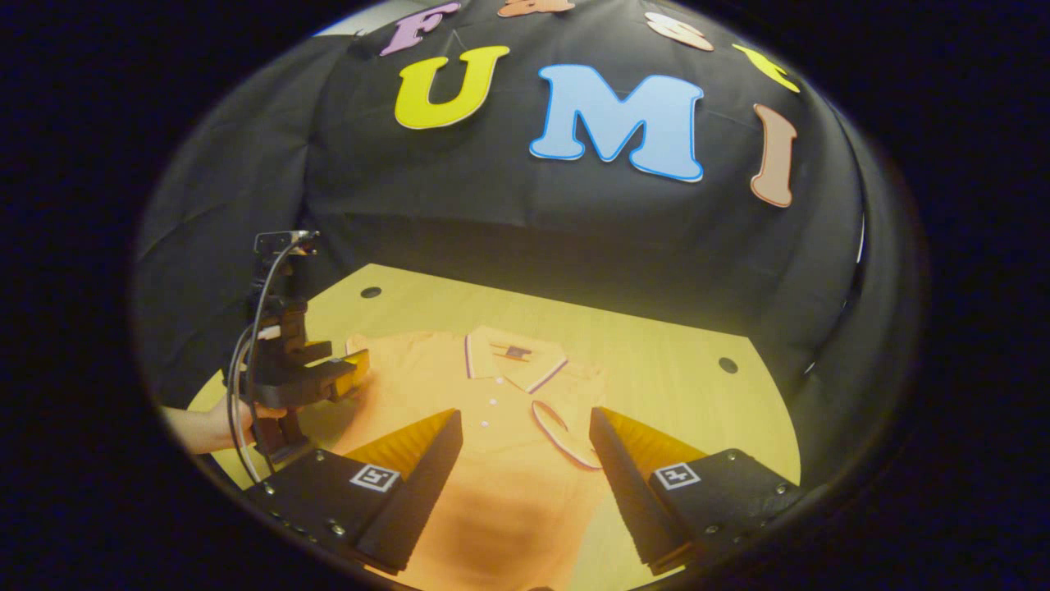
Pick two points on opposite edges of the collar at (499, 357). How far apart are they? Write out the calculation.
Physical size: about 15.7 cm
Edges: (464, 349), (557, 371)
Apparent size = sqrt((557 - 464)^2 + (371 - 349)^2) = 96 px
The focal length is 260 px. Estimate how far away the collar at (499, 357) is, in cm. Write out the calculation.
Depth = focal length * physical size / apparent size = 260 * 15.7 / 96 = 42.5 cm
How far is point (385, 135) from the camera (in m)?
0.485
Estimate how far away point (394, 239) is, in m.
0.639
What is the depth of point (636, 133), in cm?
38.0
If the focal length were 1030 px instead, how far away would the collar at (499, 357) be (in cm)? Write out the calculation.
Depth = focal length * physical size / apparent size = 1030 * 15.7 / 96 = 168.4 cm
